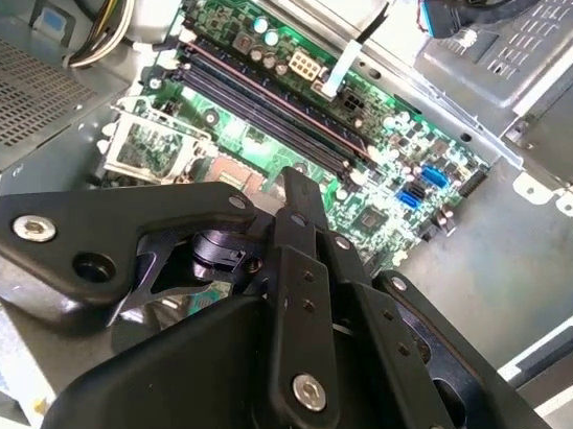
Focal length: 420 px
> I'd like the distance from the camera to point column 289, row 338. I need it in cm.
approximately 7 cm
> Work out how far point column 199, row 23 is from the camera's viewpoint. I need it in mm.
approximately 259 mm
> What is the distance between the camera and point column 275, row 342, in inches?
approximately 3 in
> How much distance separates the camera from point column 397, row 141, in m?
approximately 0.30 m
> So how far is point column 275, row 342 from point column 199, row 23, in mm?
approximately 243 mm
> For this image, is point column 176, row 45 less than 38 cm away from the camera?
yes
